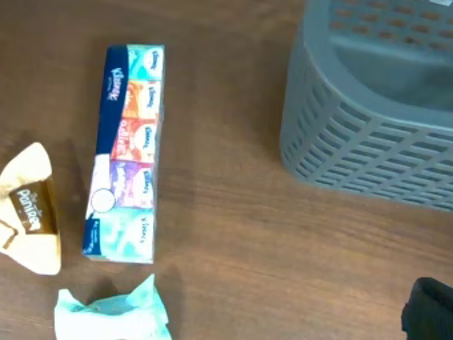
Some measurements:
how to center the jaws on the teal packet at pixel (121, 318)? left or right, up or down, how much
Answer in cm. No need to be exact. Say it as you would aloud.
eight centimetres to the left and twenty-seven centimetres down
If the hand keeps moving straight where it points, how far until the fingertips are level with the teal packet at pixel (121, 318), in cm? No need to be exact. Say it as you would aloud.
twenty-four centimetres
